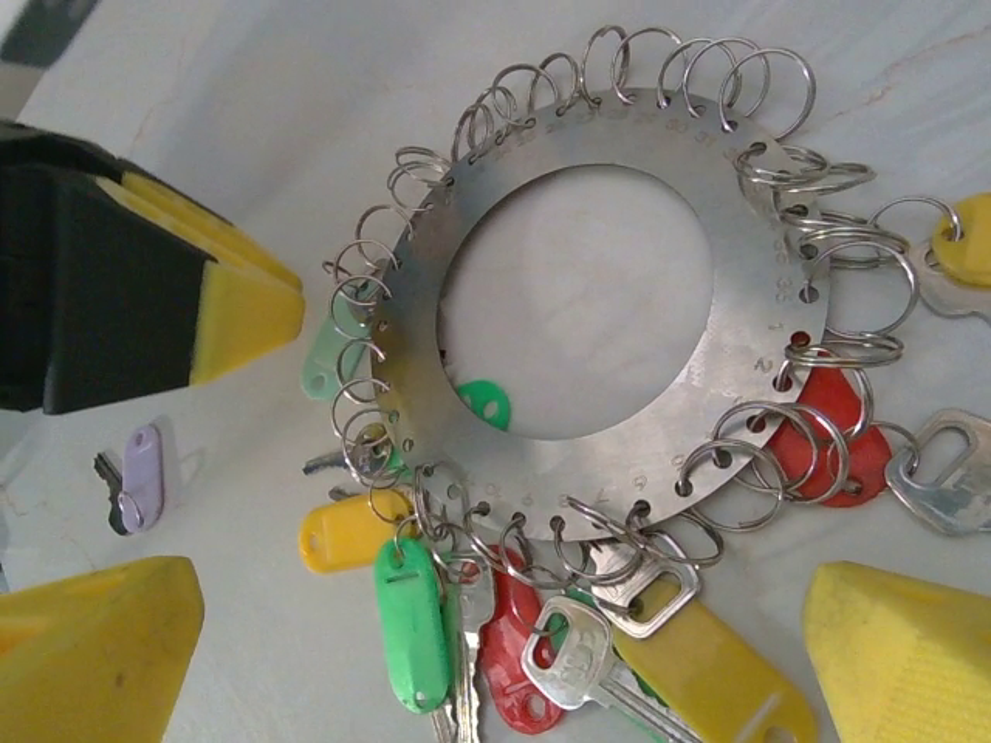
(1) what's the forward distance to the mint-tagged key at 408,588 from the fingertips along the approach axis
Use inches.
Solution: 2.4 inches
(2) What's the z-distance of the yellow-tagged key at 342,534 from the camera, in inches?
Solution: 7.8 inches
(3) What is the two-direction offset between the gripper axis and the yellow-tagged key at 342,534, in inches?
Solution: left by 2.0 inches, down by 2.5 inches
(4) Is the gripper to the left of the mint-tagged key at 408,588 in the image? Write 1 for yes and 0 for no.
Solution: 0
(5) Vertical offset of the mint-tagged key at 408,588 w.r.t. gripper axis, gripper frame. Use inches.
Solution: down by 2.6 inches
